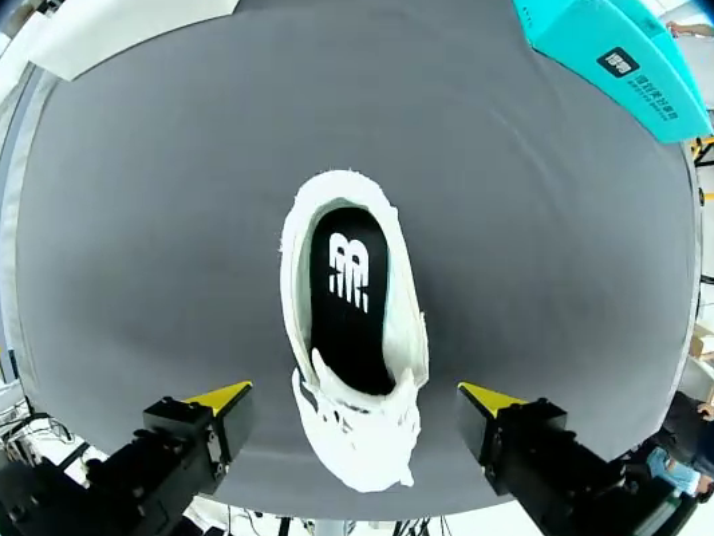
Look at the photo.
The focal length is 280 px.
Pixel (425,216) sits 0.250 m from the camera.
Pixel (541,260) sits 0.258 m from the camera.
Pixel (152,126) sits 0.230 m from the camera.
